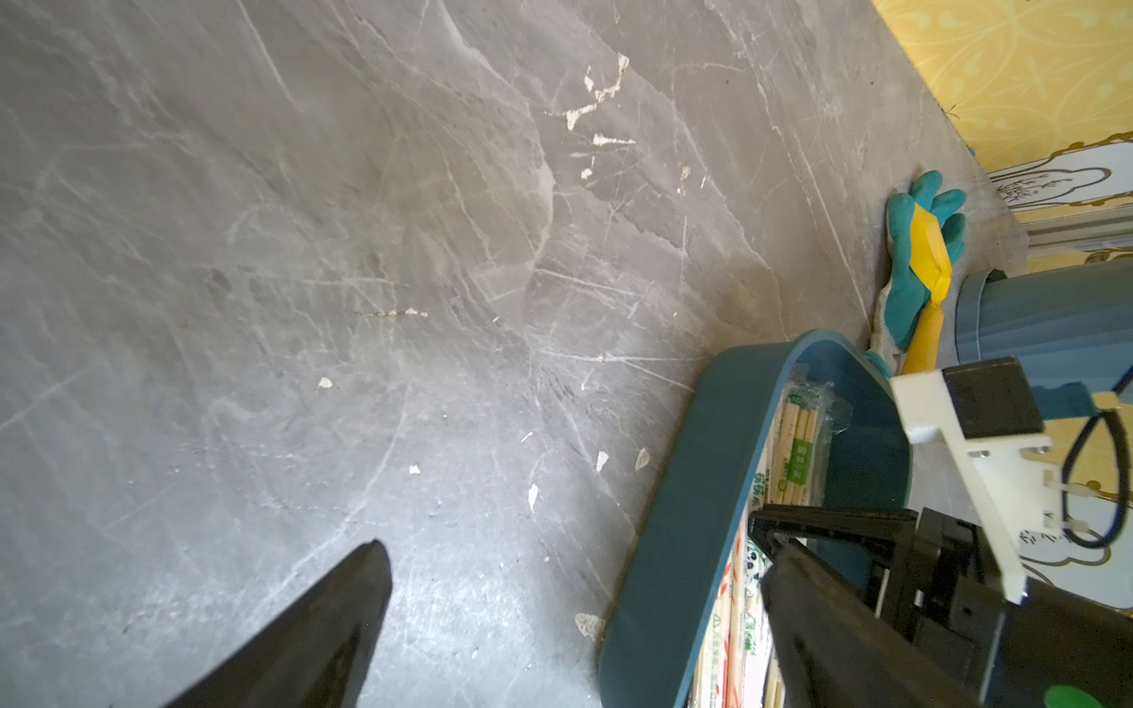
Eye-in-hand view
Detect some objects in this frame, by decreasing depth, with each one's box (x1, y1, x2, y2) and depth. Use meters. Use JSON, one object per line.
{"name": "yellow scraper", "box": [902, 205, 952, 373], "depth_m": 0.369}
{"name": "teal rubber glove", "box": [866, 171, 967, 377], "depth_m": 0.369}
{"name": "white paint chip", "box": [575, 613, 606, 641], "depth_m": 0.219}
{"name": "blue plastic bin", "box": [599, 330, 911, 708], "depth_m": 0.189}

